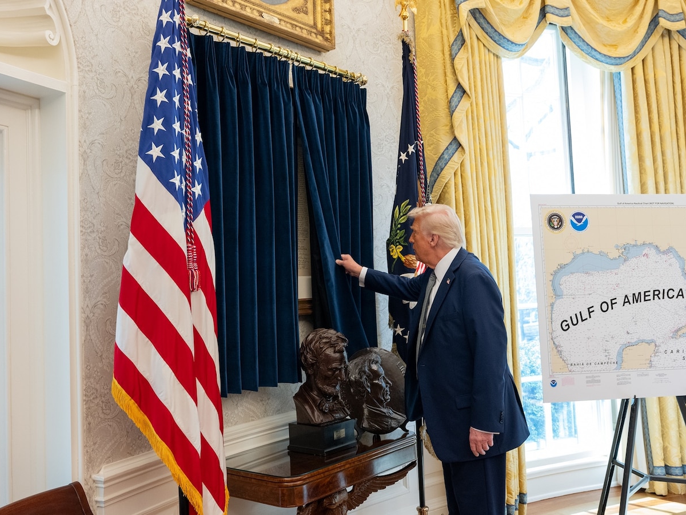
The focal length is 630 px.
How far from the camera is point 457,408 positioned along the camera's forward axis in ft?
7.96

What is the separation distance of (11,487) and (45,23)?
1531 mm

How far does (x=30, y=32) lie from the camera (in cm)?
206

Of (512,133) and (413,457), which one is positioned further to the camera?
(512,133)

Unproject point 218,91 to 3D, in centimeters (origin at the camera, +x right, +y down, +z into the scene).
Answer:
(-50, -66, 252)

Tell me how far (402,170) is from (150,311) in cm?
170

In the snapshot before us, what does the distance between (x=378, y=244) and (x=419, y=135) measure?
610 millimetres

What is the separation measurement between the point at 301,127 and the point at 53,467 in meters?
1.70

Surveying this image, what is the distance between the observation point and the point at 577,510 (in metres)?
3.79

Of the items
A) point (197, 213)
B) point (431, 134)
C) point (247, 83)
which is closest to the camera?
point (197, 213)

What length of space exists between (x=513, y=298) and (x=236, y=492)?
205cm

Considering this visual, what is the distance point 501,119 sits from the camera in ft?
12.5

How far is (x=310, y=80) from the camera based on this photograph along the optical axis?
2.98 meters

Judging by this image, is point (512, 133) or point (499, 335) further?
point (512, 133)

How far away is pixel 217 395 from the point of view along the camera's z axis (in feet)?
7.00

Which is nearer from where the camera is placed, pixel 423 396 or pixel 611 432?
pixel 423 396

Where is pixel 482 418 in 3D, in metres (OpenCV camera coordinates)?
(0.51, 0.59, 2.33)

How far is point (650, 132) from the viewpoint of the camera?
13.5ft

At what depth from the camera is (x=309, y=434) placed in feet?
8.06

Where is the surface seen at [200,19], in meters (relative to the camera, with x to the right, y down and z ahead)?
(-0.58, -0.97, 2.58)

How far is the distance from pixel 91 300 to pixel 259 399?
0.94 metres

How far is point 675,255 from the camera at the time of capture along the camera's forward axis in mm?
2991

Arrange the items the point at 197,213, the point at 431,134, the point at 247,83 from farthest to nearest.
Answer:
the point at 431,134 > the point at 247,83 > the point at 197,213
